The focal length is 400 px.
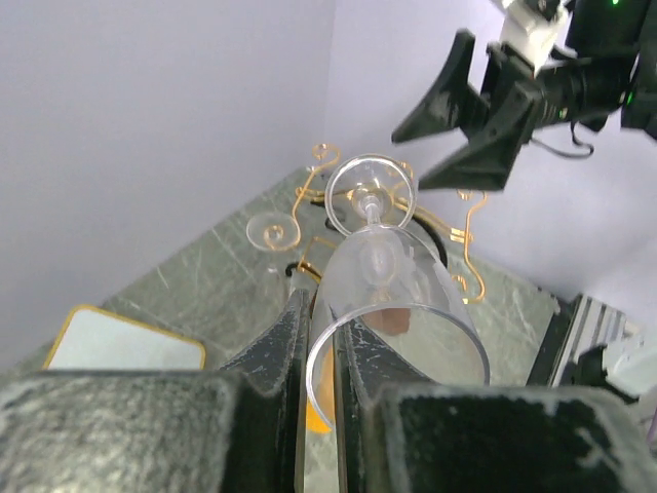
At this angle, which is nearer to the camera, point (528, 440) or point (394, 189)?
point (528, 440)

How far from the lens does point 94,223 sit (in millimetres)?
654

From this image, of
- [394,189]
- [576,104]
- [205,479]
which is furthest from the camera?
[576,104]

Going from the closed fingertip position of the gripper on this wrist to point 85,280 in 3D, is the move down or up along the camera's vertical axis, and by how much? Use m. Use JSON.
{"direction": "down", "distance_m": 0.036}

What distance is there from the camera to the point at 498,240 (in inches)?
36.11

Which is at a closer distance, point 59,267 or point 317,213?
point 59,267

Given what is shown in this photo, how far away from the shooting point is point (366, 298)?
0.12m

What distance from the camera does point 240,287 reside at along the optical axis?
0.80 meters

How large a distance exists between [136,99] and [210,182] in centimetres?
25.2

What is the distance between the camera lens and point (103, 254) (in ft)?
2.29

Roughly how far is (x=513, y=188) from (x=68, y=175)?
803 mm

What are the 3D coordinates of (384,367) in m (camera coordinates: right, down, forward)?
(0.011, 0.023, 0.080)

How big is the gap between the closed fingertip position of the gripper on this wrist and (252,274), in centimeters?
69.6

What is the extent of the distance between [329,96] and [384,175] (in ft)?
2.44

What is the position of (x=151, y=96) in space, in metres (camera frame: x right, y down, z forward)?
(-0.275, -0.239, 0.622)

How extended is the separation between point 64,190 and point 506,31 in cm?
60.0

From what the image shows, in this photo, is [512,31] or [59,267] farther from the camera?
[59,267]

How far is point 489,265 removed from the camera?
2.992 ft

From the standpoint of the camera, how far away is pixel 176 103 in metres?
0.67

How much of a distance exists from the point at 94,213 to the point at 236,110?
32.5 centimetres

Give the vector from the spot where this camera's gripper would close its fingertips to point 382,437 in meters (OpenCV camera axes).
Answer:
(0.003, -0.004, -0.117)

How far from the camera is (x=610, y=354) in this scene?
1.906 ft

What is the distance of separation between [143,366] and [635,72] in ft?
2.24

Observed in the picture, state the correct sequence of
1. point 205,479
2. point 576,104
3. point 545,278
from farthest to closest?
point 545,278, point 576,104, point 205,479

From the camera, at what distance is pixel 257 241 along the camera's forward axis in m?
0.53

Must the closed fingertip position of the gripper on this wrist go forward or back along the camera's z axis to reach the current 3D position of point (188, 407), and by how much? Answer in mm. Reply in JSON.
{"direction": "back", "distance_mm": 117}

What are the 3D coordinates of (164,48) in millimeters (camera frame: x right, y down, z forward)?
(-246, -303, 602)
